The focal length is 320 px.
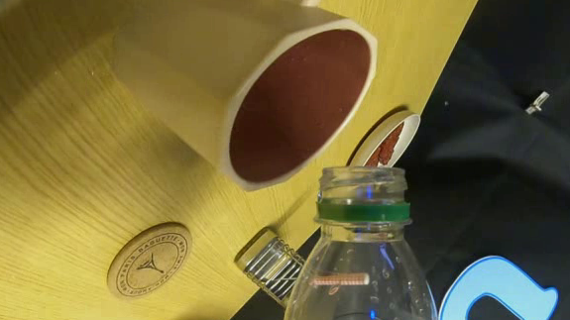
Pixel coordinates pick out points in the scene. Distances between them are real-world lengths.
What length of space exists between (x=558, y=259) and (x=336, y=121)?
36.17 inches

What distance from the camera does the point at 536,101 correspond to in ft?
2.504

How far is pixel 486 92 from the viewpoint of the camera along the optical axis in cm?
86.8

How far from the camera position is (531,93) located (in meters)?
0.768

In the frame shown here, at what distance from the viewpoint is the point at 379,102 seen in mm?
498

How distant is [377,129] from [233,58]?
501 mm

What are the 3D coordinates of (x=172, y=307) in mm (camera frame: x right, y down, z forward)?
(-141, 183, 329)

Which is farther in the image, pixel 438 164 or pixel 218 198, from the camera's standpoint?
pixel 438 164

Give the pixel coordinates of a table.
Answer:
(18, 200)

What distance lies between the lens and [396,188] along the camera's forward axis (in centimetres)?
9.9

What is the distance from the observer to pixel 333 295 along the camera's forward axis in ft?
0.297

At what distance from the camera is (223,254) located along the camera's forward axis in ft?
1.215

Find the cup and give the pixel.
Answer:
[256, 91]

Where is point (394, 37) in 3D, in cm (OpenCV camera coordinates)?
(12.6, -19.3, 38.5)

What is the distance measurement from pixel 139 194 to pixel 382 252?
0.601ft

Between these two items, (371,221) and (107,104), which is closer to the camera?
(371,221)

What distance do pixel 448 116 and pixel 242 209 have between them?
80.0cm

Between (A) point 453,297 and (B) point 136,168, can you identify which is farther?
(A) point 453,297

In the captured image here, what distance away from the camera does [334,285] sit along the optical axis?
0.301 feet
